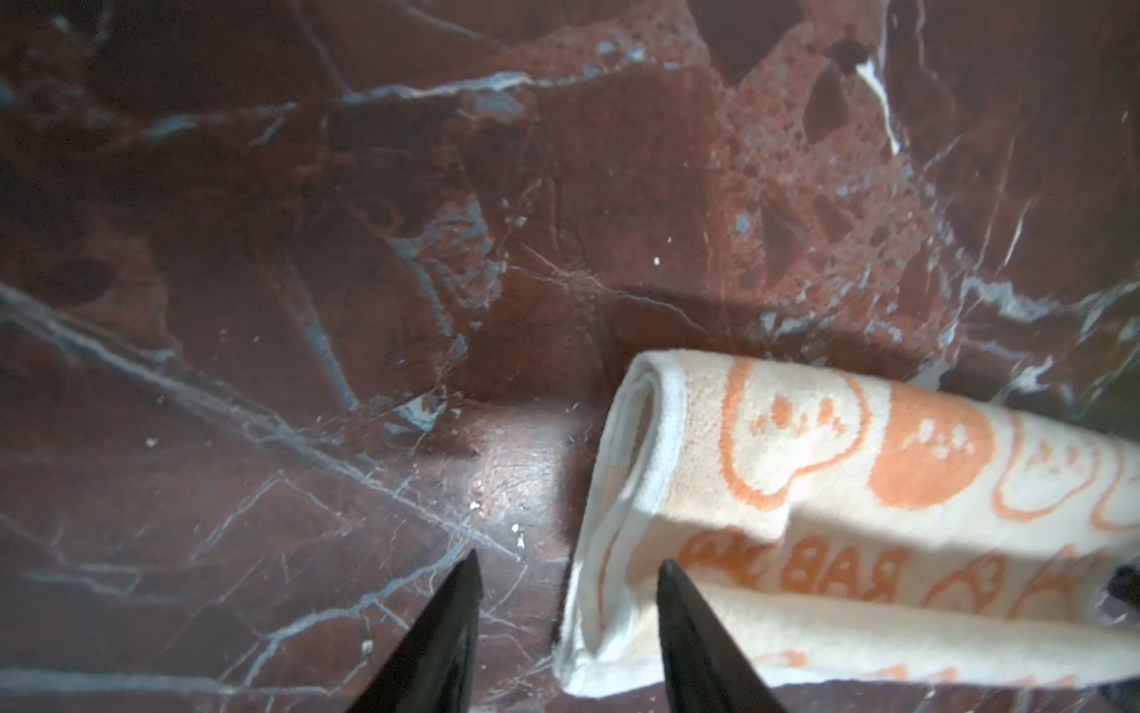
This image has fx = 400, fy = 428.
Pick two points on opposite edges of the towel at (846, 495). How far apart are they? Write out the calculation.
Real span ≈ 8.6 cm
Edges: (846, 373), (846, 678)
Span in the image = 678 - 373 = 305 px
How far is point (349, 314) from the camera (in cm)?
10.2
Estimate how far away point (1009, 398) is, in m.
0.157
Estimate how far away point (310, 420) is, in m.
0.108
